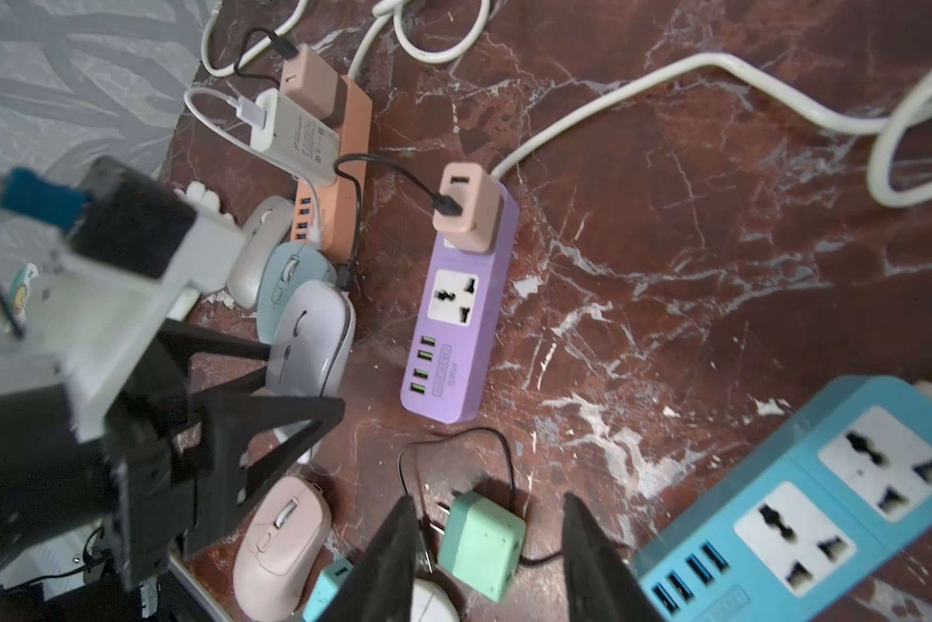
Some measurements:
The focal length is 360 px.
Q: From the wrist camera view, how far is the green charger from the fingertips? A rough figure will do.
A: The fingertips are 6 inches from the green charger.
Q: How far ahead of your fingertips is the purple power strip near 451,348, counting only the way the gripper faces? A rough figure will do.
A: It's 6 inches.
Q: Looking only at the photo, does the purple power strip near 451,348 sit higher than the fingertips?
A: Yes.
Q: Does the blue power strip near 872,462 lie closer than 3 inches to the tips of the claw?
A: no
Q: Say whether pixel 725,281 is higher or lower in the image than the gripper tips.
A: In the image, pixel 725,281 appears higher than the gripper tips.
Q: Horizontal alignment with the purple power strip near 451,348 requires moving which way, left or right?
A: The purple power strip near 451,348? left.
